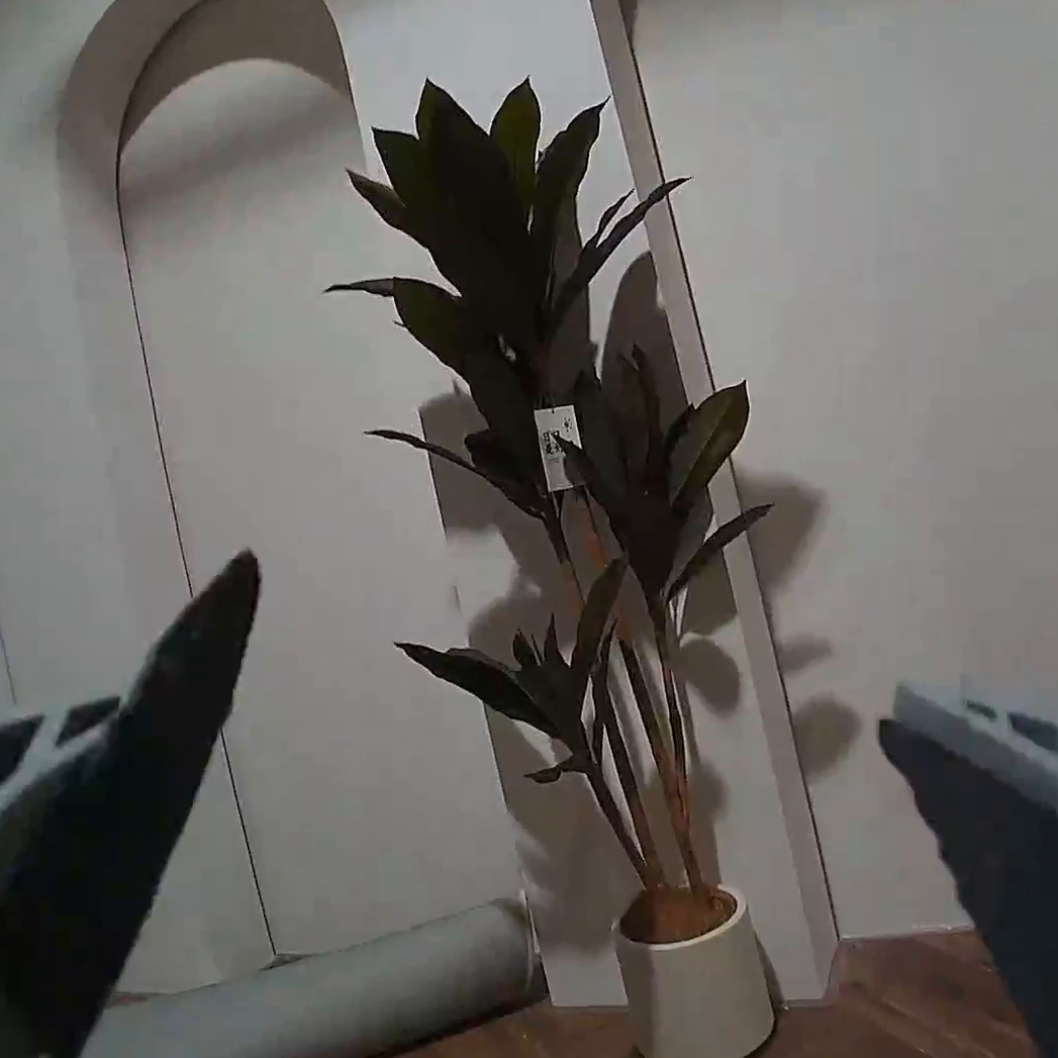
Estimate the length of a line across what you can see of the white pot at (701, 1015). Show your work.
True size ≈ 21.4 cm
Edges: (628, 1002), (764, 970)
Size in the image = √((764 − 628)² + (1002 − 970)²) = 140 px
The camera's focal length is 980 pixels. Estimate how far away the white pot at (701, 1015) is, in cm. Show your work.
Distance = focal length × true size ÷ size in the image = 980 × 21.4 ÷ 140 = 149.8 cm
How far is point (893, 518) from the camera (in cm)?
166.8
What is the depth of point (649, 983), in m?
1.428
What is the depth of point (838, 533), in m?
1.705
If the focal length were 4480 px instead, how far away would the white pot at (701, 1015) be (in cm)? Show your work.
Distance = focal length × true size ÷ size in the image = 4480 × 21.4 ÷ 140 = 684.8 cm
